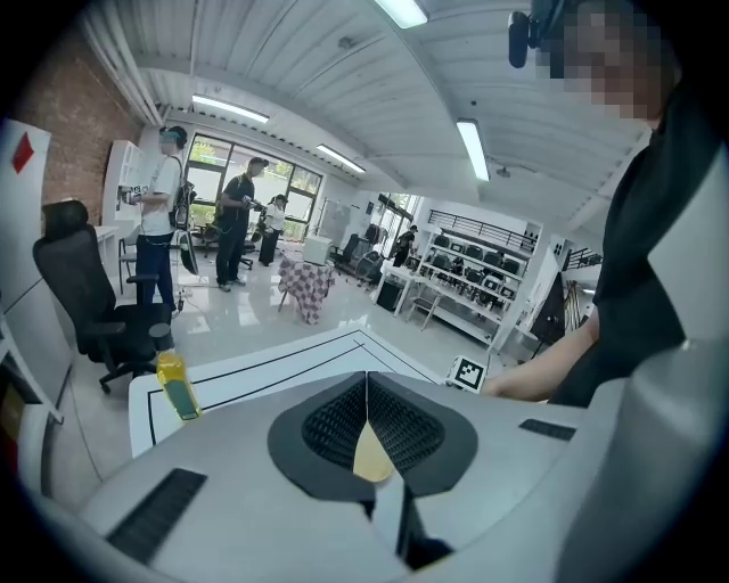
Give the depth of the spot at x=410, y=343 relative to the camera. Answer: Estimated at 2616 mm.
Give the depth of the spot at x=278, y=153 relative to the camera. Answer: Estimated at 3766 mm.
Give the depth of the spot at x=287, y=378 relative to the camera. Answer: Estimated at 409 mm.
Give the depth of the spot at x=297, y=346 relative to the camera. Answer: Estimated at 534 mm.
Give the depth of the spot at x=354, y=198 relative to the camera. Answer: Estimated at 5648 mm.
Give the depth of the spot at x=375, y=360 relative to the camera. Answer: Estimated at 596 mm.
